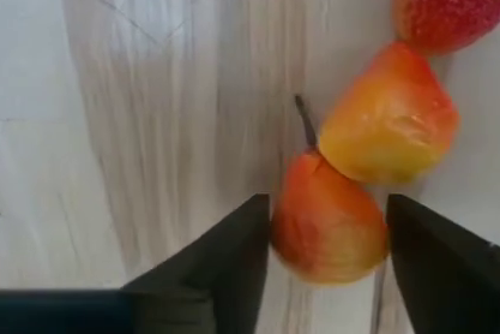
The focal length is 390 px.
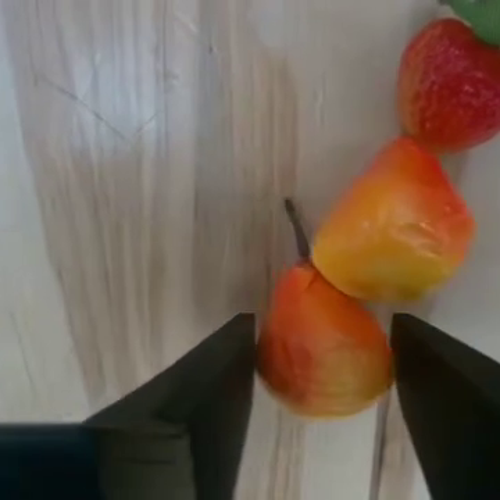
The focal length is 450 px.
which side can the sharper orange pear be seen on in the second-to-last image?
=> right
